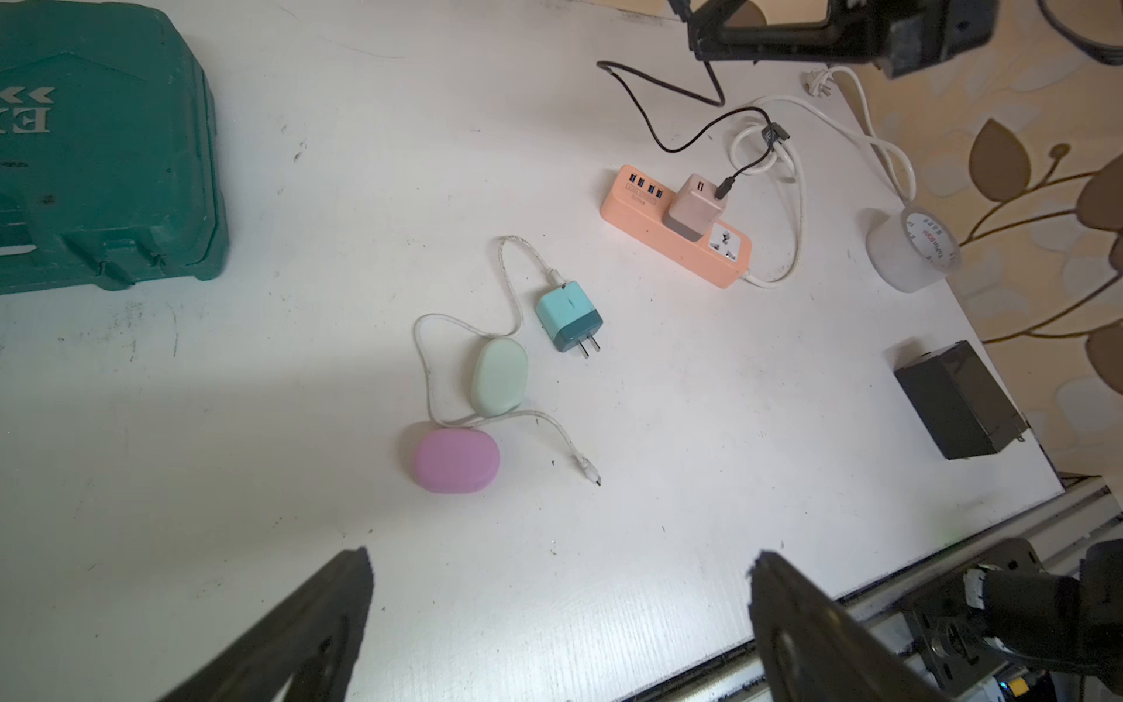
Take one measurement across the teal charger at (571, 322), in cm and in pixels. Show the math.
Physical size: about 4.5 cm
Opposite edges: (549, 336), (595, 308)
Apparent size = sqrt((595 - 549)^2 + (336 - 308)^2) = 54 px
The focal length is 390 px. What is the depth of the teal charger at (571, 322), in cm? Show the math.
Depth = focal length * physical size / apparent size = 390 * 4.5 / 54 = 32.5 cm
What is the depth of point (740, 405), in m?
0.371
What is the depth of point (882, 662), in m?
0.062
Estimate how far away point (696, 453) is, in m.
0.341
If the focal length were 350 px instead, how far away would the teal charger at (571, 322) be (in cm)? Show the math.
Depth = focal length * physical size / apparent size = 350 * 4.5 / 54 = 29.2 cm
